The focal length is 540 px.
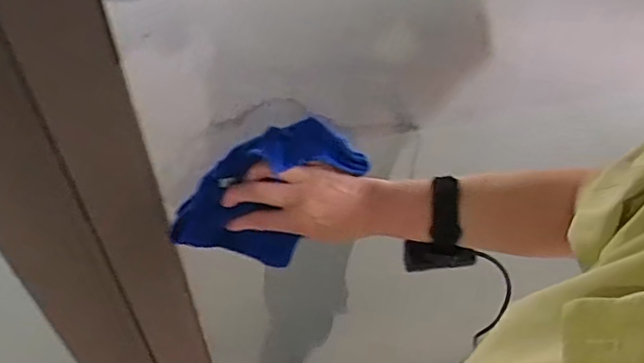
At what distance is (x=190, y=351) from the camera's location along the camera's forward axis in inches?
29.86

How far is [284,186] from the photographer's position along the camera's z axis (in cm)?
49.6

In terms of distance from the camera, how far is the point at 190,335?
739 mm

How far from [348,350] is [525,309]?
4.110 ft

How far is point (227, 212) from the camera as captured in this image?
0.524 m

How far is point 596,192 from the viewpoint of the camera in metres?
0.390

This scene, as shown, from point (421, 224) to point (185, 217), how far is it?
22.9 centimetres

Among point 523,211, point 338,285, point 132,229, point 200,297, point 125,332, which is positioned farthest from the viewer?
point 338,285

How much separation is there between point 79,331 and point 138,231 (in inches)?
7.97

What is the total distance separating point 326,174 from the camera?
20.11 inches

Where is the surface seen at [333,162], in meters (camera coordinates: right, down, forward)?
(0.010, -0.018, 0.504)

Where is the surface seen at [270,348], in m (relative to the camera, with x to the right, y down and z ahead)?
(-0.135, 0.437, 1.410)

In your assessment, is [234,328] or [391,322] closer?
[234,328]

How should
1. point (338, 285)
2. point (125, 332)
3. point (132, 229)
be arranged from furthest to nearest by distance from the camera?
1. point (338, 285)
2. point (125, 332)
3. point (132, 229)

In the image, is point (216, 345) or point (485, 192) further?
point (216, 345)

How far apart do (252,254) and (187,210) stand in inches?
3.27

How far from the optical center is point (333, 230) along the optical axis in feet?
1.699

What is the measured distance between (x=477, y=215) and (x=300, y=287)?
97.9cm

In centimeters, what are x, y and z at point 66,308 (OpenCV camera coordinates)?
(-30.0, 14.9, 63.4)

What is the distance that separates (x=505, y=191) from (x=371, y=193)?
0.415 ft

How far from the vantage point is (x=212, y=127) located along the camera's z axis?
2.461 metres

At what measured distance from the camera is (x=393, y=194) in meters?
0.532

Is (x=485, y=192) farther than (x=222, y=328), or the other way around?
(x=222, y=328)
